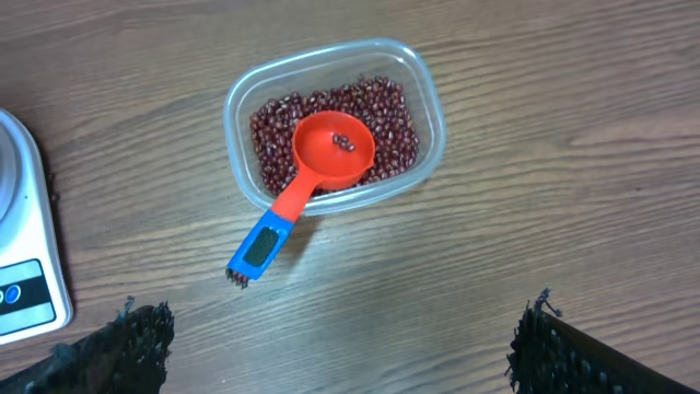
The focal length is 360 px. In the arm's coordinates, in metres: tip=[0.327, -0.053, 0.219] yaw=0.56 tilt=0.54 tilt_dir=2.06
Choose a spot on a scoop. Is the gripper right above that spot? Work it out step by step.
Scoop: at (331, 165)
Spot straight below the gripper: (338, 261)
Offset right in the picture ≈ -0.006 m
Offset up in the picture ≈ 0.078 m
Picture right, in the arm's axes = (cos(yaw), sin(yaw)) = (cos(0.56), sin(0.56)) = (0.847, 0.531)
Picture up, in the arm's axes = (-sin(yaw), cos(yaw)) = (-0.531, 0.847)
Move = offset right × picture right + offset up × picture up = -0.006 × (0.847, 0.531) + 0.078 × (-0.531, 0.847) = (-0.046, 0.063) m
Goal = tip + move = (0.327, -0.053) + (-0.046, 0.063) = (0.281, 0.010) m
Length of the move = √((-0.046)² + 0.063²) = 0.078 m
Lined up (within 0.02 m)? 0.078 ≥ 0.02, so no
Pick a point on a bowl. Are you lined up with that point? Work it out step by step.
Bowl: at (324, 67)
Spot straight below the gripper: (338, 261)
Offset right in the picture ≈ -0.013 m
Offset up in the picture ≈ 0.154 m
Picture right, in the arm's axes = (cos(yaw), sin(yaw)) = (cos(0.56), sin(0.56)) = (0.847, 0.531)
Picture up, in the arm's axes = (-sin(yaw), cos(yaw)) = (-0.531, 0.847)
Move = offset right × picture right + offset up × picture up = -0.013 × (0.847, 0.531) + 0.154 × (-0.531, 0.847) = (-0.093, 0.124) m
Goal = tip + move = (0.327, -0.053) + (-0.093, 0.124) = (0.234, 0.071) m
Length of the move = √((-0.093)² + 0.124²) = 0.155 m
Lined up (within 0.02 m)? 0.155 ≥ 0.02, so no
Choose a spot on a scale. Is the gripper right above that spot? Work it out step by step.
Scale: at (35, 301)
Spot straight below the gripper: (338, 261)
Offset right in the picture ≈ -0.254 m
Offset up in the picture ≈ -0.033 m
Picture right, in the arm's axes = (cos(yaw), sin(yaw)) = (cos(0.56), sin(0.56)) = (0.847, 0.531)
Picture up, in the arm's axes = (-sin(yaw), cos(yaw)) = (-0.531, 0.847)
Move = offset right × picture right + offset up × picture up = -0.254 × (0.847, 0.531) + (-0.033) × (-0.531, 0.847) = (-0.198, -0.163) m
Goal = tip + move = (0.327, -0.053) + (-0.198, -0.163) = (0.129, -0.216) m
Length of the move = √((-0.198)² + (-0.163)²) = 0.256 m
Lined up (within 0.02 m)? 0.256 ≥ 0.02, so no
